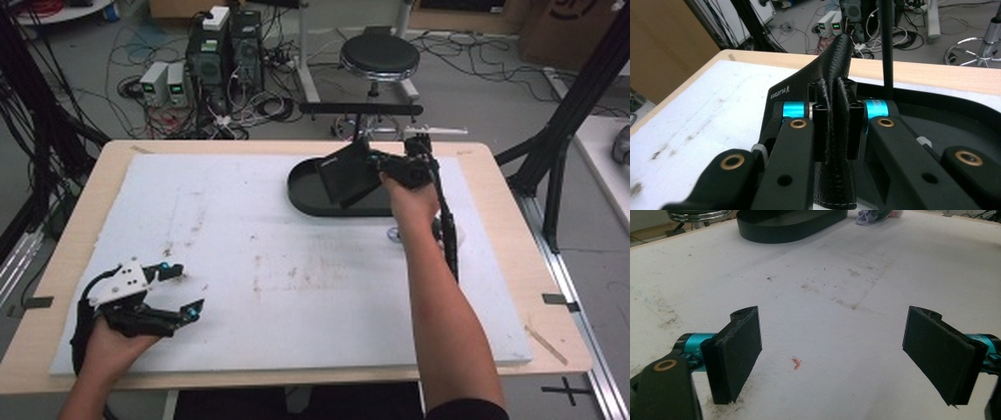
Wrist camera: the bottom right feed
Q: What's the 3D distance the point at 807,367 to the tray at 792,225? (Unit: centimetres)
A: They're about 27.2 centimetres apart.
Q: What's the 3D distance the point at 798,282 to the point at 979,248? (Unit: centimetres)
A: They're about 36.5 centimetres apart.
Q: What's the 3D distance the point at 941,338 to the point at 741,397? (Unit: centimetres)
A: They're about 12.9 centimetres apart.
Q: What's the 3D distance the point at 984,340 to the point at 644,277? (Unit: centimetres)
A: They're about 35.5 centimetres apart.
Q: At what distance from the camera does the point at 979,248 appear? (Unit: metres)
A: Depth: 0.363 metres.
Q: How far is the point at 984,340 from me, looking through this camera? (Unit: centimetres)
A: I'd estimate 7.6 centimetres.
